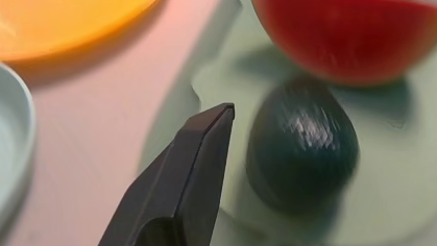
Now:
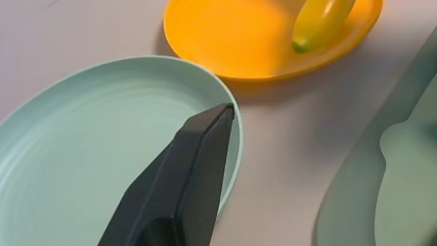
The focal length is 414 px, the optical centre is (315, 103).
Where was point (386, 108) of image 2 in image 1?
[193, 53]
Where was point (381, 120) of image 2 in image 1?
[189, 64]
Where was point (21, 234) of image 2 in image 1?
out of view
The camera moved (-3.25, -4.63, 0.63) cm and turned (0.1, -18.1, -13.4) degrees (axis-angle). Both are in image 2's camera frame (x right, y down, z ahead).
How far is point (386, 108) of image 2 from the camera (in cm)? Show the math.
In image 1: (193, 53)
Lens distortion: small
Without the rotation = (193, 53) rotated by (-0.1, 18.1, 13.4) degrees = (340, 45)
Parallax in y = 45 - 108 = -63 px
Pixels from centre = 45 - 103 = -58 px
Depth = (focal length * move down - pixels from centre * move ahead) / parallax = (414 * (-4.63) - (-58) * 0.63) / (-63) = (-1916.82 - (-36.54)) / (-63) = -1880.28 / (-63) = 29.8 cm
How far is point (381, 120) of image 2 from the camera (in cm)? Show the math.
In image 1: (189, 64)
Lens distortion: small
Without the rotation = (189, 64) rotated by (-0.1, 18.1, 13.4) degrees = (334, 54)
Parallax in y = 54 - 120 = -66 px
Pixels from centre = 54 - 103 = -49 px
Depth = (focal length * move down - pixels from centre * move ahead) / parallax = (414 * (-4.63) - (-49) * 0.63) / (-66) = (-1916.82 - (-30.87)) / (-66) = -1885.95 / (-66) = 28.6 cm
